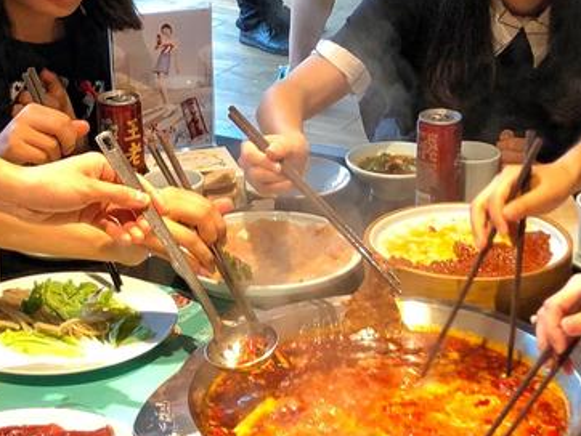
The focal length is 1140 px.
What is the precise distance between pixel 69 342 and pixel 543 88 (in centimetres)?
136

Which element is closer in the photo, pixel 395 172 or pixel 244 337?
pixel 244 337

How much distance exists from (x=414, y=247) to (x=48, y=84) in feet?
2.98

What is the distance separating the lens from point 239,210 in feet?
7.20

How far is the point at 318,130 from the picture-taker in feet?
16.0

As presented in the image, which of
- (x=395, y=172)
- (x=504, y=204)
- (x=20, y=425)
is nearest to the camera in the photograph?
(x=20, y=425)

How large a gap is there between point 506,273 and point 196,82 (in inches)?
36.1

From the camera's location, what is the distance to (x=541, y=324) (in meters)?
1.47

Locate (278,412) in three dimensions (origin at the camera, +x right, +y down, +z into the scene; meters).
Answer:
(-0.02, 0.27, 1.61)

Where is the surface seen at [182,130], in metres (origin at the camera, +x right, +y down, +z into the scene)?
(-0.23, -0.19, 2.45)

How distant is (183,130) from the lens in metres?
2.45

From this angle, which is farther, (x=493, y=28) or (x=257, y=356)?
(x=493, y=28)

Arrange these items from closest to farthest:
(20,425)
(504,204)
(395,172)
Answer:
(20,425)
(504,204)
(395,172)

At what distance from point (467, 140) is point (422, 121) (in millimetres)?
540

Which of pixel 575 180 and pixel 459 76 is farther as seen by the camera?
pixel 459 76

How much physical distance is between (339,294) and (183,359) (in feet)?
0.96

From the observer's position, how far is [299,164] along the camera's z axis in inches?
89.2

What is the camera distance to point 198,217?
1.80 metres

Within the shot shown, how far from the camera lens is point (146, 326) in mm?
1787

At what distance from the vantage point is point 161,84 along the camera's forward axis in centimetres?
243

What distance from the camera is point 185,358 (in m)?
1.75

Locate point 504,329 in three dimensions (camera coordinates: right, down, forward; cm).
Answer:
(32, 16, 170)

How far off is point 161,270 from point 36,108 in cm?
38
